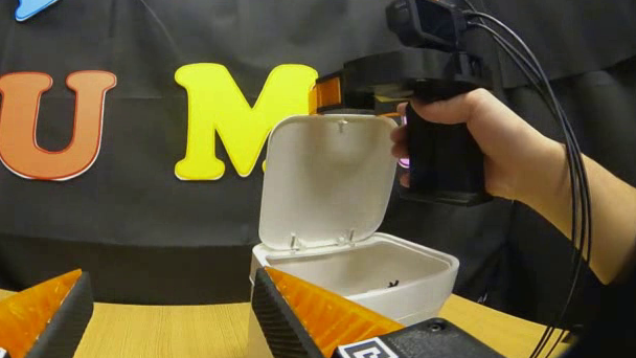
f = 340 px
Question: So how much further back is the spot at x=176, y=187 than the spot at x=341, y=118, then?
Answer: 22.1 centimeters

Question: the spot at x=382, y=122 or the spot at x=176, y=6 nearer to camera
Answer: the spot at x=382, y=122

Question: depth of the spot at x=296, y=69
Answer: 73.4 centimeters

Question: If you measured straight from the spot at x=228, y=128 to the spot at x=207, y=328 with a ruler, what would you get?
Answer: 47.2 centimeters

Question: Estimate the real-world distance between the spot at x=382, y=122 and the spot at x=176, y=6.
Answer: 55.7 centimeters

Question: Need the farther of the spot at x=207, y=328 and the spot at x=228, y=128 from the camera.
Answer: the spot at x=228, y=128

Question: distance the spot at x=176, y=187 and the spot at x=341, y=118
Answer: 40.1 centimeters

